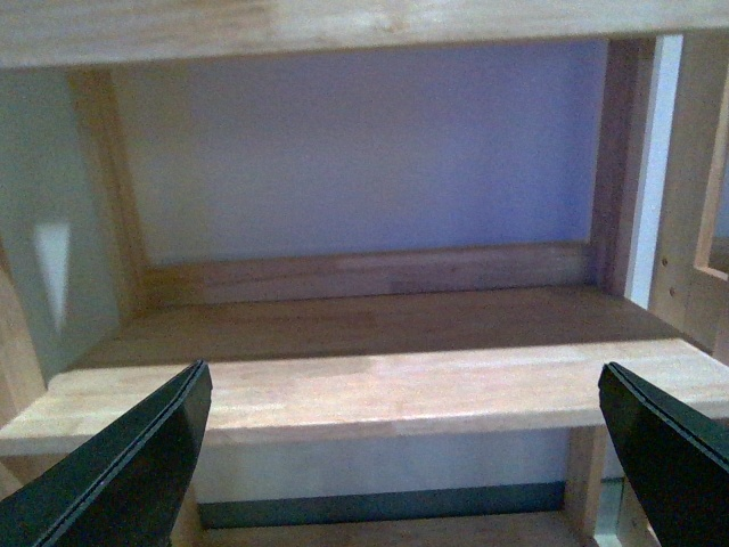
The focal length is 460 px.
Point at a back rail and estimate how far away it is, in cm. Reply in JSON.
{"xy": [365, 274], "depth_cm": 61.7}
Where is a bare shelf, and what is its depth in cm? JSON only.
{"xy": [376, 393], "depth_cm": 39.3}
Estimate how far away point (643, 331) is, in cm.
48.2
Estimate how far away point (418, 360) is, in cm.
44.7
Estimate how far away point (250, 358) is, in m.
0.474
